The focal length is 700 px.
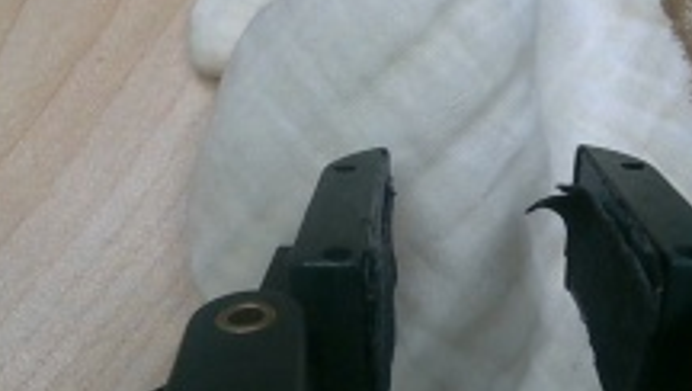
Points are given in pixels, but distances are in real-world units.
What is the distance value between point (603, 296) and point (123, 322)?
0.265 feet

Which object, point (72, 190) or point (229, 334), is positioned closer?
point (229, 334)

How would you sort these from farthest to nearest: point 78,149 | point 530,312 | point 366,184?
point 78,149
point 530,312
point 366,184

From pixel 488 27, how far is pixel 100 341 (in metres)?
0.083

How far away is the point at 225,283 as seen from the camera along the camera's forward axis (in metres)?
0.114

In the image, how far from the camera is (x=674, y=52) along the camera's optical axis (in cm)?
14.7

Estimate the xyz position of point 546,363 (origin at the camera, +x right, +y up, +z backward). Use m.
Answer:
(0.036, -0.030, -0.120)

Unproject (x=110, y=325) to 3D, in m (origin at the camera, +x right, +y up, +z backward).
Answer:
(-0.040, -0.022, -0.124)

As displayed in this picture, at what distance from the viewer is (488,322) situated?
0.346ft

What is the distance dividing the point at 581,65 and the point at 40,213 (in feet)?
0.361

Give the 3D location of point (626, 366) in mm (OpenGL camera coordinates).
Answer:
(33, -20, -79)

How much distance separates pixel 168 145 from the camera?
0.137 meters

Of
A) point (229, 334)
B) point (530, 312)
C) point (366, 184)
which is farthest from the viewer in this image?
point (530, 312)

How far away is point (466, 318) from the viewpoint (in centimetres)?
10.3

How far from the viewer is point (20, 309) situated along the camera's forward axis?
0.410ft

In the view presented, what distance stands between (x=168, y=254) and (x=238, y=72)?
3.6 centimetres

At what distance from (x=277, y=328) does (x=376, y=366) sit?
0.013m

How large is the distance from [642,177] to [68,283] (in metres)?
0.097

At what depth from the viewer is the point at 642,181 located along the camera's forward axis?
89 mm

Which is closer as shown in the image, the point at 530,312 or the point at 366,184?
the point at 366,184

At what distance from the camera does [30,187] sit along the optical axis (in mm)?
134

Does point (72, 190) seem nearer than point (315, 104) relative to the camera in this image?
No

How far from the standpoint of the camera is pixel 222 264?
0.113 meters
